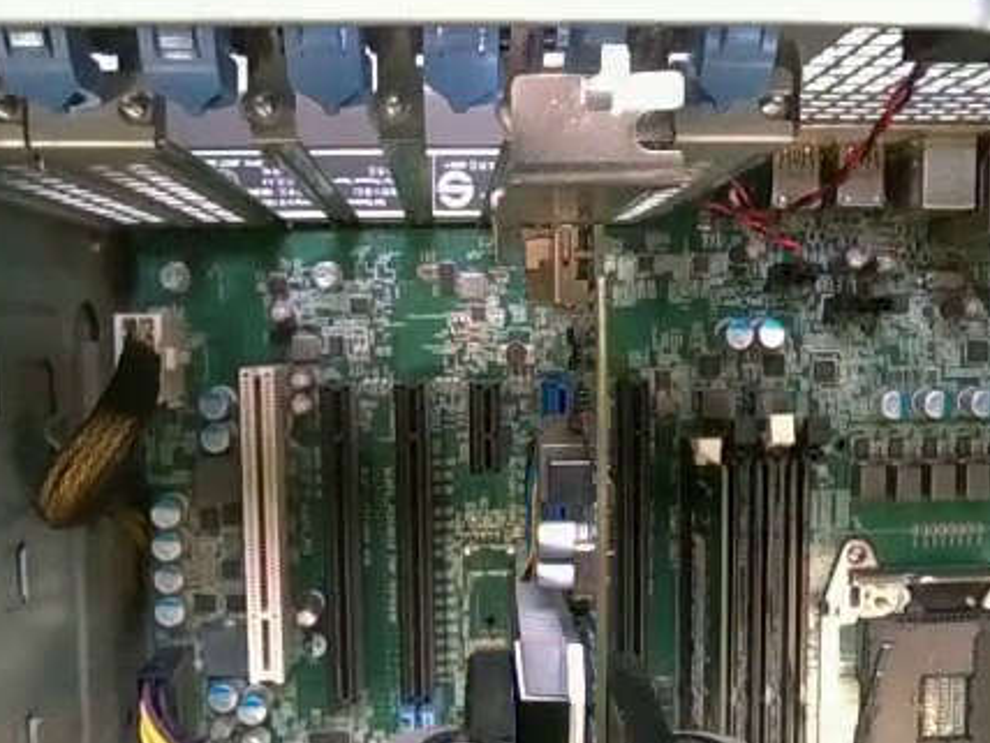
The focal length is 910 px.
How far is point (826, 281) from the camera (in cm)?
25.7
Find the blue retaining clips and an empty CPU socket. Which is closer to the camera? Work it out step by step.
Blue retaining clips: pixel (327, 65), depth ≈ 13.1 cm
Empty CPU socket: pixel (940, 681), depth ≈ 26.7 cm
Depths: 13.1 < 26.7
Answer: blue retaining clips
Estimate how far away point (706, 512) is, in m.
0.26
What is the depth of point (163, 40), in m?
0.13
